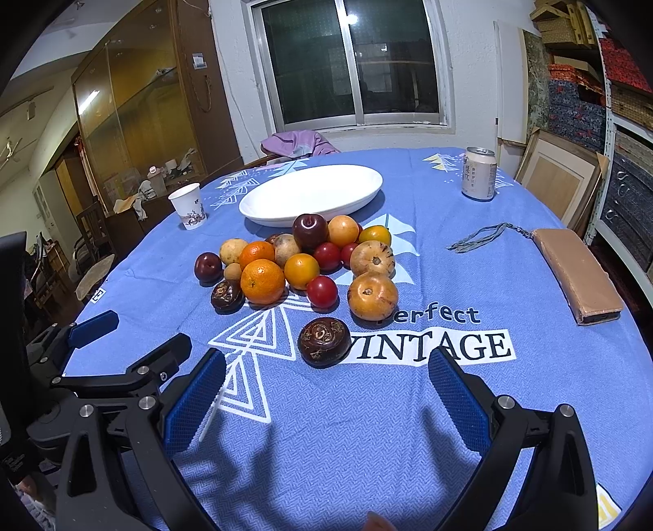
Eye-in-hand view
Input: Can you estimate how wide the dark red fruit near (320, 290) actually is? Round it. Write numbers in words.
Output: one inch
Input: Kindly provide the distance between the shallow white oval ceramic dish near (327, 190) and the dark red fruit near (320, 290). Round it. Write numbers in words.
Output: twelve inches
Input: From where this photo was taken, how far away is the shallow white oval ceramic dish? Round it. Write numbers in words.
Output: nineteen inches
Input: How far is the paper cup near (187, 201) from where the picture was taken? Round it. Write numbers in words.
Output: seventeen inches
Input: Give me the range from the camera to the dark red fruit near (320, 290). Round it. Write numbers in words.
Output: nine inches
